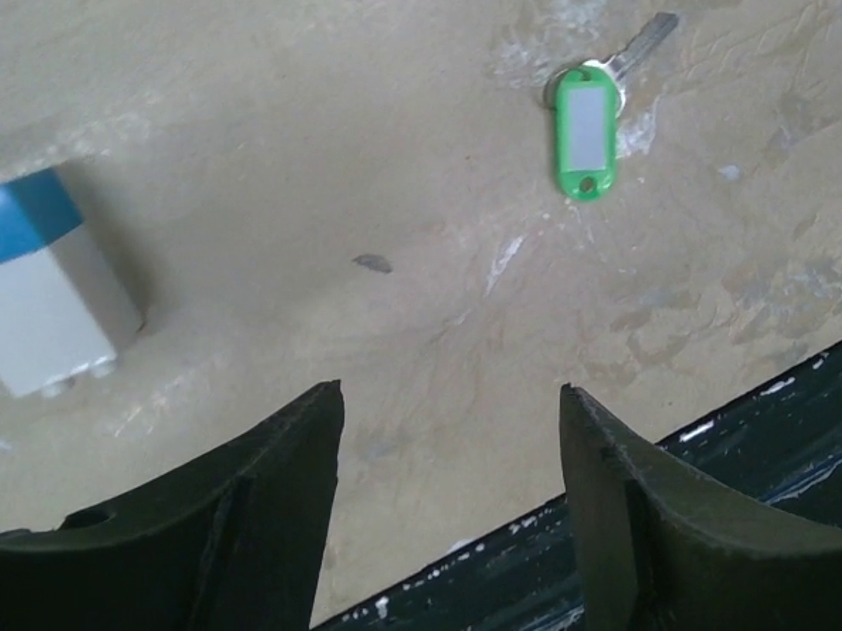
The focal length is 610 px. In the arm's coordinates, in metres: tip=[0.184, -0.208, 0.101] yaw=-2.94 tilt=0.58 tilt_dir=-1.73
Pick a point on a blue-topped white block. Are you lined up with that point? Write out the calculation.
Blue-topped white block: at (20, 289)
Where the gripper would land: (404, 289)
Offset right in the picture ≈ -0.114 m
Offset up in the picture ≈ 0.016 m
Picture right, in the arm's axes = (cos(yaw), sin(yaw)) = (cos(-2.94), sin(-2.94)) = (-0.980, -0.200)
Picture up, in the arm's axes = (-sin(yaw), cos(yaw)) = (0.200, -0.980)
Move = offset right × picture right + offset up × picture up = -0.114 × (-0.980, -0.200) + 0.016 × (0.200, -0.980) = (0.115, 0.007) m
New position = tip + move = (0.184, -0.208) + (0.115, 0.007) = (0.299, -0.201) m
Distance to move = √(0.115² + 0.007²) = 0.115 m
Lined up (within 0.02 m)? 0.115 ≥ 0.02, so no
